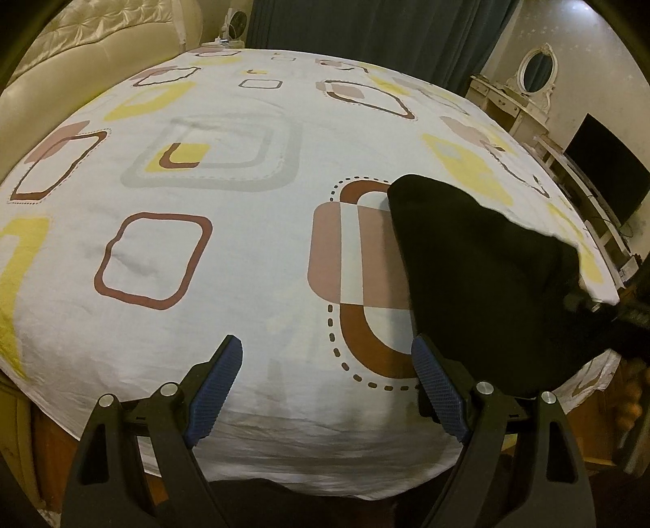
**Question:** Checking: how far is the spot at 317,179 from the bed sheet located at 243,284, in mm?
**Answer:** Around 157 millimeters, point to point.

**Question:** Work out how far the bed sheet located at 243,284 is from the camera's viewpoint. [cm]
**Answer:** The depth is 18.1 centimeters.

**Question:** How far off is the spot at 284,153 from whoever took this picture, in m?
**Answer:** I'd estimate 0.296 meters.

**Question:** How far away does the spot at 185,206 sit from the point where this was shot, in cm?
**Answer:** Depth: 21.5 centimeters.

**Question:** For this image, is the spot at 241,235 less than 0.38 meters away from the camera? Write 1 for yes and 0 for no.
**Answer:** 1

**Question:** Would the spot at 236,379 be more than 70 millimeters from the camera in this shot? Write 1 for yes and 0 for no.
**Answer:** 1

